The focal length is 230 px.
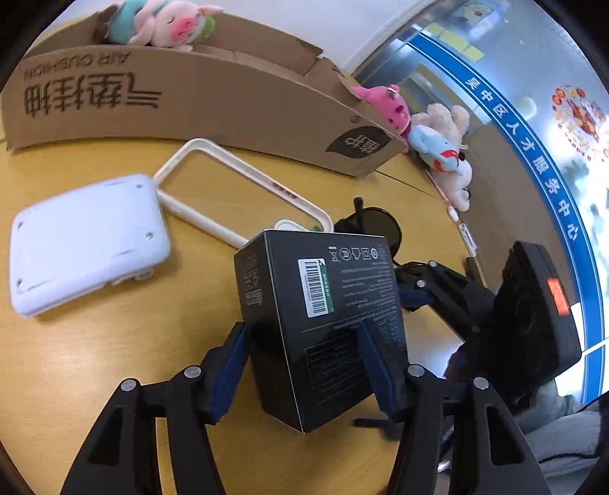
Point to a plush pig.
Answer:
(167, 23)

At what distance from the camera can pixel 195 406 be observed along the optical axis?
0.06m

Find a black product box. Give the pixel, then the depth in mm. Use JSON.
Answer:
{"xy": [324, 316], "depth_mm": 105}

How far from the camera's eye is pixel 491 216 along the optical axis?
1.900 feet

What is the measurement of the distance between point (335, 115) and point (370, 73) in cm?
104.4

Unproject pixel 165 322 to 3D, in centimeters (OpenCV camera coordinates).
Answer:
(-7.8, 3.3, 11.3)

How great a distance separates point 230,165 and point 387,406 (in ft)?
0.66

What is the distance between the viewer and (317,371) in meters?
0.10

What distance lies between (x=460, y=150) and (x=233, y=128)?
0.81m

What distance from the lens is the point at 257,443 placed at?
0.11 meters

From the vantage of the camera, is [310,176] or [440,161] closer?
[310,176]

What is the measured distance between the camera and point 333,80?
33.4 cm

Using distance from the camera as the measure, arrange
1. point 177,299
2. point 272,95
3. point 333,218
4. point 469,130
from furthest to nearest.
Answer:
point 469,130
point 333,218
point 272,95
point 177,299

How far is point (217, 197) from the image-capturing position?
0.17 m

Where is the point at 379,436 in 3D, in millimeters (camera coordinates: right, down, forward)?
(66, 151, 156)

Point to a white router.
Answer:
(88, 243)

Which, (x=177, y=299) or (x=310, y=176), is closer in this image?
(x=177, y=299)

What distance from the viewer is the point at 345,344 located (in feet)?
0.36

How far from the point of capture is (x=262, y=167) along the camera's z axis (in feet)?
0.68

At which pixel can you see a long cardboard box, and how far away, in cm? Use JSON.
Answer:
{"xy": [190, 99], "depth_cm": 12.2}

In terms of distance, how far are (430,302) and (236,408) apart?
0.15 m
